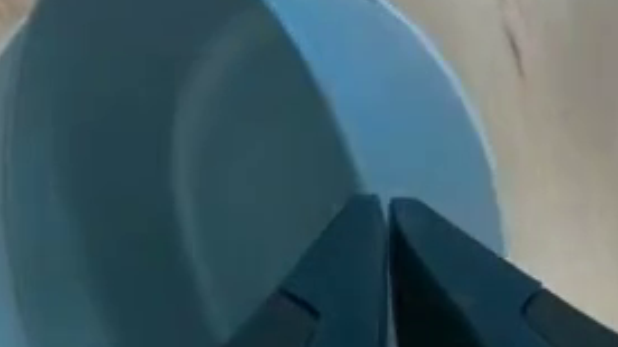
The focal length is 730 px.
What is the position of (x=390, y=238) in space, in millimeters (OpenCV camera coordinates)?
(10, 8, 94)

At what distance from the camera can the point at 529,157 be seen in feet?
0.737

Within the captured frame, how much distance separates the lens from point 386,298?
0.251 ft

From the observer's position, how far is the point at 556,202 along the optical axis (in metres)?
0.225

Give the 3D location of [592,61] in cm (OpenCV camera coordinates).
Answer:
(8.5, -3.4, 21.5)

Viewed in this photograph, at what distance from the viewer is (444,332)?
0.079 metres

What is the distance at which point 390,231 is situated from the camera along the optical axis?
0.312 feet

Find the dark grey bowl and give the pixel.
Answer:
[216, 151]

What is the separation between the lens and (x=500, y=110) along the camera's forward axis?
225 mm

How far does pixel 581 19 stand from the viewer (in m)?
0.214

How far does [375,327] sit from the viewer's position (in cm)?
6.9
